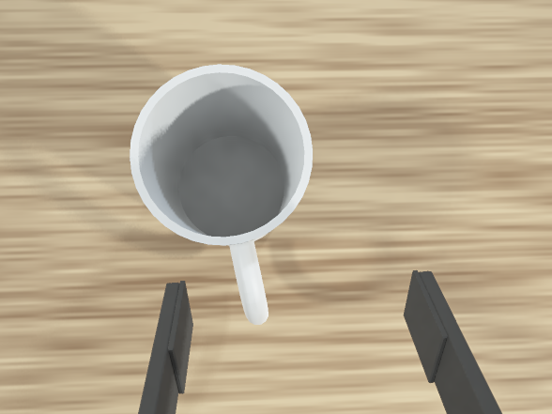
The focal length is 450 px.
Right now, the mug at (222, 163) is 13 cm from the gripper tips.
Looking down the gripper's axis, the fingertips are behind the point at (81, 309) by 8 cm.
The point at (267, 391) appears at a camera distance of 25 cm.
For alignment with the point at (248, 347), the direction of travel is left.
The lateral offset of the point at (81, 309) from the gripper fingertips is 11 cm to the left.
